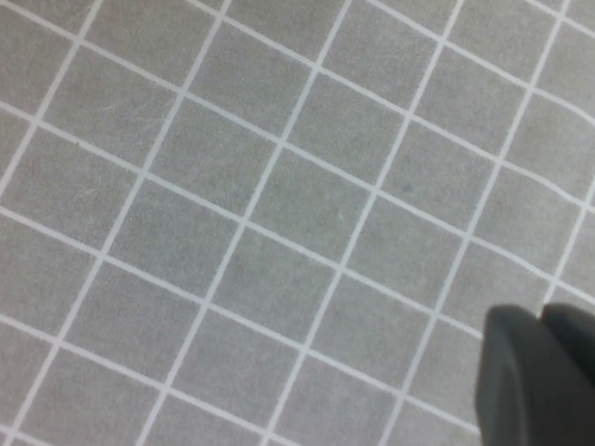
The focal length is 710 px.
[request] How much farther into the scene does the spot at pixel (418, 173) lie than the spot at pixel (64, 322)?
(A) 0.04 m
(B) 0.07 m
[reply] (A) 0.04 m
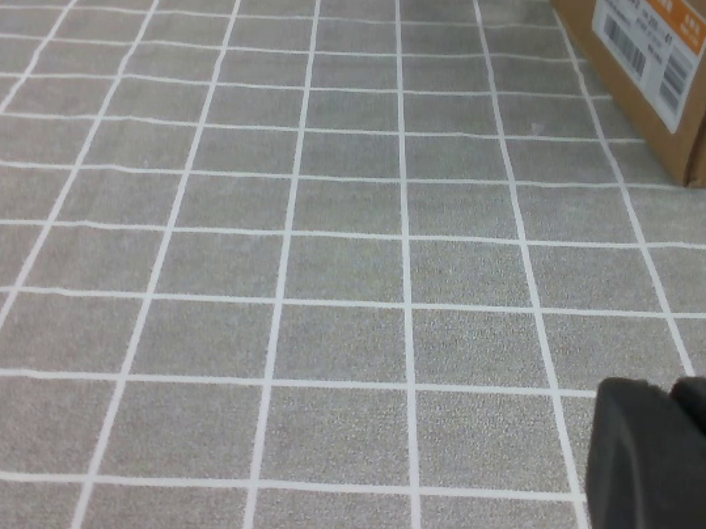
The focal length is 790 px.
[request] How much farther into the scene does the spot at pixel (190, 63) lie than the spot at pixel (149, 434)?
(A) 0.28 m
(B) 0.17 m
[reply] (B) 0.17 m
